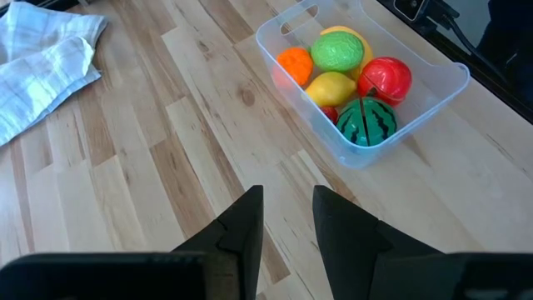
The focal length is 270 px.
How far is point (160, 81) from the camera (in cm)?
41.1
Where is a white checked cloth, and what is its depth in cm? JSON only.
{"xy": [48, 37], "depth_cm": 47.1}
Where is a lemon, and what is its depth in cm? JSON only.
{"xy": [330, 90], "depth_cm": 31.2}
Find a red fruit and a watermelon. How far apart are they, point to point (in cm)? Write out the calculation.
Red fruit: pixel (386, 74), depth ≈ 29.6 cm
Watermelon: pixel (367, 126), depth ≈ 27.4 cm
Offset across the image ≈ 6.6 cm
Depth offset = 29.6 − 27.4 = 2.2 cm
Straight-line distance = √(offset across the image² + depth offset²) = √(6.6² + 2.2²) = 7.0 cm
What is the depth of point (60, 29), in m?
0.473
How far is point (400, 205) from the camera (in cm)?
28.9
